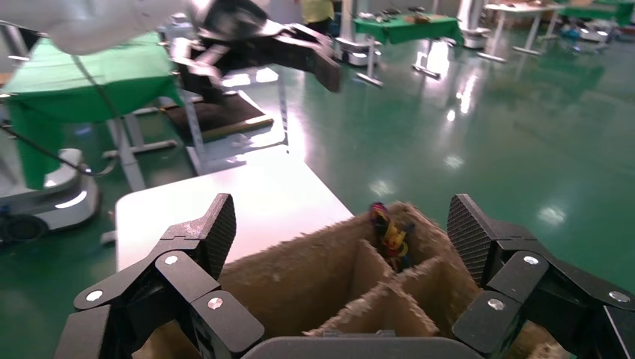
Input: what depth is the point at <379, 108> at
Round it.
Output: Approximately 3.5m.
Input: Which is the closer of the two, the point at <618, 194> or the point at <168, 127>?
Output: The point at <618, 194> is closer to the camera.
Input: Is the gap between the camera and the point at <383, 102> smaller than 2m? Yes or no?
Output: no
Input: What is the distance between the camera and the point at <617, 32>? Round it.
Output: Estimated at 6.1m.
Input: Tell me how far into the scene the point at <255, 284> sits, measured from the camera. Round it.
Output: About 0.4m from the camera.
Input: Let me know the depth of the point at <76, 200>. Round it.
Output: The point at <76, 200> sits about 1.7m away.
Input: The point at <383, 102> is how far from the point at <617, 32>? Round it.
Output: I'd say 5.7m.
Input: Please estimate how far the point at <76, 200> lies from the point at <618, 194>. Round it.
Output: Around 3.4m, point to point.
